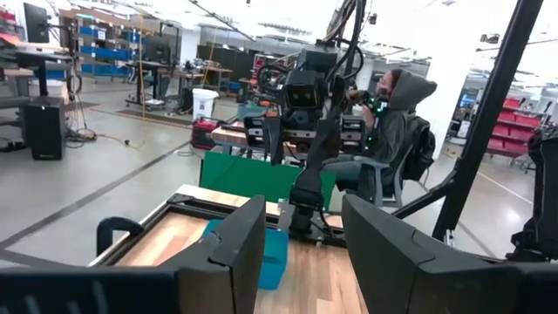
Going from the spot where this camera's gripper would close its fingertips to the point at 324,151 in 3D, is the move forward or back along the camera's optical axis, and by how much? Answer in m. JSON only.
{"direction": "forward", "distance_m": 0.290}

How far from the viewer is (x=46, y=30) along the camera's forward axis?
11.183 feet

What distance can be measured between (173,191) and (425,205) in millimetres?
2588

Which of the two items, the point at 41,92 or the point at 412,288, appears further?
the point at 41,92

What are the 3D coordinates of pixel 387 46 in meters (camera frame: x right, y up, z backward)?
(1.840, 1.939, -4.839)

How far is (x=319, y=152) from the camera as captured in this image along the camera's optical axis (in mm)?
385

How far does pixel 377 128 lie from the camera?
1622mm

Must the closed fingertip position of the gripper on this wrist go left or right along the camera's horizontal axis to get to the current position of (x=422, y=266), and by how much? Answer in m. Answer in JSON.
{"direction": "right", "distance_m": 0.019}

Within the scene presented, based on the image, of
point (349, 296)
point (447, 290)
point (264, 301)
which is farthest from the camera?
point (349, 296)

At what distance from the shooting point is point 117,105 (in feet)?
18.058

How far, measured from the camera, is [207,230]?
60.8cm

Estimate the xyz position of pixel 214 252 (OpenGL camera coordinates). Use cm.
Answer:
(-1.5, -2.1, -6.3)

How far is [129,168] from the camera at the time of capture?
10.343 feet

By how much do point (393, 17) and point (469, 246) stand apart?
378.3 centimetres

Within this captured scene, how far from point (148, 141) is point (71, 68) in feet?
5.530

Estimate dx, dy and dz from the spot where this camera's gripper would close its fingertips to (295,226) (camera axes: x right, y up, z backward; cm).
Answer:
(2.9, -16.2, -65.3)

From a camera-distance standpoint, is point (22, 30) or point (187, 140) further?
point (187, 140)

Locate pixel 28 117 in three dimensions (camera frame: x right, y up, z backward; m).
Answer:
(-2.552, 0.424, -2.823)

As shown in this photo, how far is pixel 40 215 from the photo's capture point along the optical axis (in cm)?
211.6

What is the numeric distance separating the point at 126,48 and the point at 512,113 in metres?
7.053

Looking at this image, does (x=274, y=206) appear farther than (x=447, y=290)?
Yes

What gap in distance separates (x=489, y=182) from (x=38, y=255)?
19.027 ft

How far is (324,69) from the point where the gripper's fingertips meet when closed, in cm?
37.1

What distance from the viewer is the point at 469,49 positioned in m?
4.428

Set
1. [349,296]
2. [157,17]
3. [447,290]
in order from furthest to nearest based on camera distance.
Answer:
[157,17], [349,296], [447,290]

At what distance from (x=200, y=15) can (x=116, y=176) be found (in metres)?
3.501

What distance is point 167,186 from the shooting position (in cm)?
292.2
